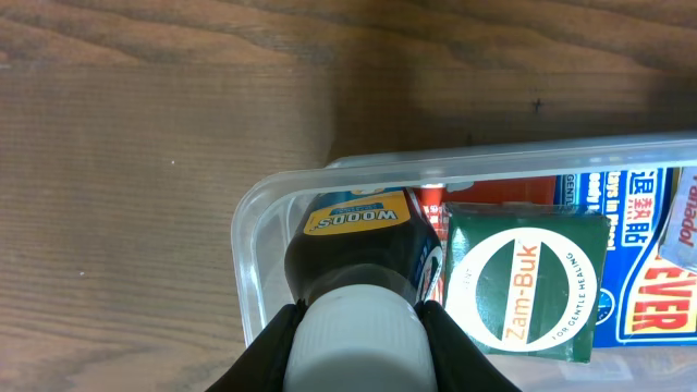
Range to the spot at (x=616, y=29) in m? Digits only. 0.176
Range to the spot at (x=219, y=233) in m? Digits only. 0.215
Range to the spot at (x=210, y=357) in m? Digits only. 0.238
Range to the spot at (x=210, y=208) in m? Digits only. 0.212
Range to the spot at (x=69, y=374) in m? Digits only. 0.247
